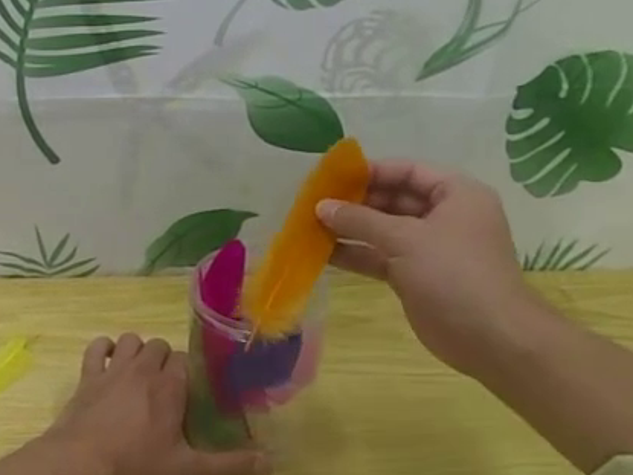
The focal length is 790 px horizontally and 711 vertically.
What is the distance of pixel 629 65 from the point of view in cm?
65.2

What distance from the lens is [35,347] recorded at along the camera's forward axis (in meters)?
0.61

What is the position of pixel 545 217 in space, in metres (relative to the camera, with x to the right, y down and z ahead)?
(0.190, -0.022, 0.740)

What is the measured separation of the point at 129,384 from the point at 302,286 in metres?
0.15

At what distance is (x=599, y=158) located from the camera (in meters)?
0.70

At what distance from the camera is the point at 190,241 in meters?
0.68

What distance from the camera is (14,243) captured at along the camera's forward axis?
656mm

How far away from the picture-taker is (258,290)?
430 mm

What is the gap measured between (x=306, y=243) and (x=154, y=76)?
0.716ft

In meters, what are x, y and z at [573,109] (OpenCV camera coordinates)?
(0.196, -0.113, 0.670)

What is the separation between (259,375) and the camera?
1.694ft

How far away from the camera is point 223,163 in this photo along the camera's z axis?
2.064ft

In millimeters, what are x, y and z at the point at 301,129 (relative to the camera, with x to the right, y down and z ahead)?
(-12, -92, 619)

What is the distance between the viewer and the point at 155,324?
2.104 ft
